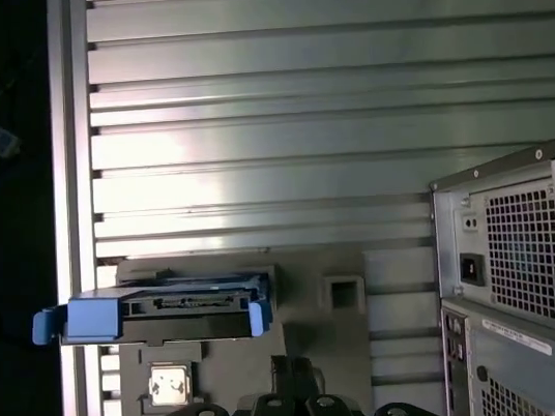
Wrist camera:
Measured point to point, the disk at (159,315) and the ribbed metal tabletop at (249,120) are 21.6 centimetres apart.
Looking at the disk at (159,315) and the ribbed metal tabletop at (249,120), what sits nearer the lens is the disk.
The straight-line distance between point (523,136) and point (18,272) is 129.5 centimetres.
From the lens, point (7,29) is about 121.3 centimetres away.
The segment joining point (7,29) and point (31,226) has a length of 59.9 centimetres.
The distance from the camera to point (31,226) comes out to 118.2 centimetres.
